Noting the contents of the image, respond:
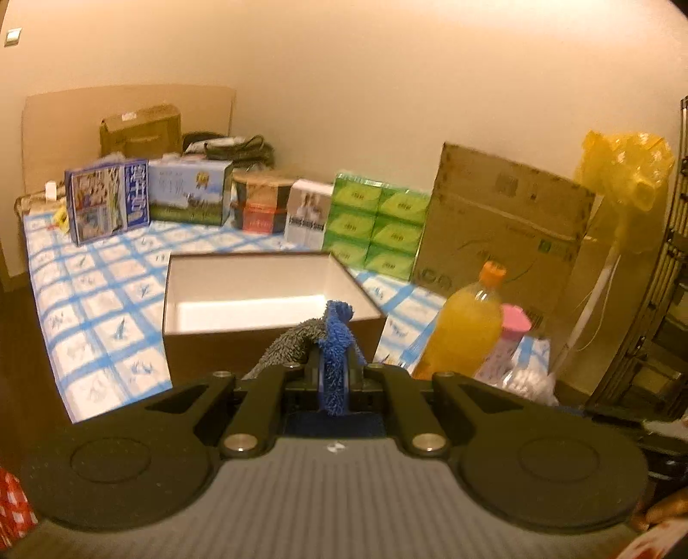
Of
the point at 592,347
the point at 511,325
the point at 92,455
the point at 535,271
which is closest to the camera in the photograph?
the point at 92,455

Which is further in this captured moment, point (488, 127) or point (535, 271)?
point (488, 127)

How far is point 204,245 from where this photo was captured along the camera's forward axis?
877mm

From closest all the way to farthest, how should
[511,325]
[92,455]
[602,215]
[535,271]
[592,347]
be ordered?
1. [92,455]
2. [511,325]
3. [535,271]
4. [602,215]
5. [592,347]

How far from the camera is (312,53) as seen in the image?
4.617 feet

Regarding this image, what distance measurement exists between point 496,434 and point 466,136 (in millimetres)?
1343

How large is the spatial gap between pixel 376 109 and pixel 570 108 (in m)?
0.865

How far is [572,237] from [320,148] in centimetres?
129.3

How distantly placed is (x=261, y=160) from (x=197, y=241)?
904 mm

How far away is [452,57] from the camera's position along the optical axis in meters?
1.058

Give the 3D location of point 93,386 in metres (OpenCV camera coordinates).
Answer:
(-0.379, 0.179, 0.372)

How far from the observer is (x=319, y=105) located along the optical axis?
1.493 m

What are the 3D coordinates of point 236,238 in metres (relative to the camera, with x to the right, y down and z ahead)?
(-0.307, -0.103, 0.958)

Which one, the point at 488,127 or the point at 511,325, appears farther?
the point at 488,127

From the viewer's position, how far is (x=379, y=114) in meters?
1.340

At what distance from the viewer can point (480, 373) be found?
550 mm

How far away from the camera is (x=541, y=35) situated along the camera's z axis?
0.807 meters

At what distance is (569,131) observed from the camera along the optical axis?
0.898 meters

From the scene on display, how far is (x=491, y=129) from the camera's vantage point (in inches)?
42.72

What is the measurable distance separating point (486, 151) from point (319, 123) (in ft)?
2.771

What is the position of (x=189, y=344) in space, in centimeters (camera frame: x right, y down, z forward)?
(-19.4, 9.6, 38.6)

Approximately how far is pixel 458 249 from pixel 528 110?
0.750 m

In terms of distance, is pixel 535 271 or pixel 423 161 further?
pixel 423 161
